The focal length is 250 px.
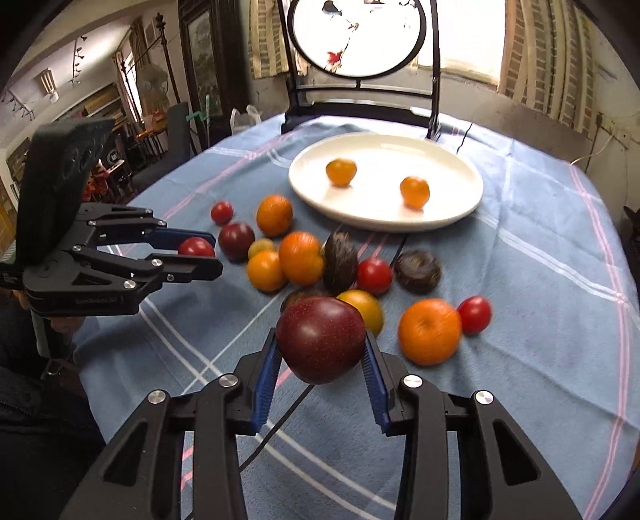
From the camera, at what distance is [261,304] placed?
20.8 centimetres

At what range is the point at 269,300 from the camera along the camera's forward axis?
0.688ft

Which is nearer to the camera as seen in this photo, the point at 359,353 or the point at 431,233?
the point at 359,353

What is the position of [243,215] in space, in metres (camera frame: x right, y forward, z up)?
(-0.101, 0.300, 0.074)

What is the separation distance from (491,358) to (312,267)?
15.9 centimetres

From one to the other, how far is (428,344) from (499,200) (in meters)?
0.28

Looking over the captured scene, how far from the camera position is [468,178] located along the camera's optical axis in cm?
27.4

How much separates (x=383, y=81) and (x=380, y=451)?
4.373 feet

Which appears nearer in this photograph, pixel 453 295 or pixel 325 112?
pixel 453 295

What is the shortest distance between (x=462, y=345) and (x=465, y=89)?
3.758ft

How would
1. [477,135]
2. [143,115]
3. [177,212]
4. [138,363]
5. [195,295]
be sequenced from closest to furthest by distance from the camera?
[138,363], [195,295], [177,212], [477,135], [143,115]

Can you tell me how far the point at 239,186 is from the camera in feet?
1.16

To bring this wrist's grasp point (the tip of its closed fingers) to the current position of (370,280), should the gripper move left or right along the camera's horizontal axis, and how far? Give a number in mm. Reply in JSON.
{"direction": "right", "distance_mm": 37}

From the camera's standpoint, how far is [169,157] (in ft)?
5.52

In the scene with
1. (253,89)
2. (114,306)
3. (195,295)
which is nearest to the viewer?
(114,306)

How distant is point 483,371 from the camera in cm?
14.4

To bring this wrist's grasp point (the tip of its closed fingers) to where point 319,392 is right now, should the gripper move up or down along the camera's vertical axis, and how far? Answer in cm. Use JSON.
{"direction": "down", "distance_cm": 4.5}

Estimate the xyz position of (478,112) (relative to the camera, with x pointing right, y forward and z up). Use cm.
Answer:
(69.2, 75.1, 70.9)

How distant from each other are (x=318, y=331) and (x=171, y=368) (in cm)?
15.2

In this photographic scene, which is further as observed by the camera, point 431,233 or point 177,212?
point 177,212

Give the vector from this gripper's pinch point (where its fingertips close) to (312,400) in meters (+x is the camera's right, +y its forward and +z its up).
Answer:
(-0.008, 0.021, -0.050)

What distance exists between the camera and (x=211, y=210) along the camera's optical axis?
11.44 inches

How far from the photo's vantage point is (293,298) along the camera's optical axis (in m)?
0.19

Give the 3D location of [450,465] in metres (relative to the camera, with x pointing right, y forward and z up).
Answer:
(0.083, 0.105, -0.125)

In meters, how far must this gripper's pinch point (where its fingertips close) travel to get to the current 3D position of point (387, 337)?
0.07

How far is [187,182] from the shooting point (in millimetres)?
402
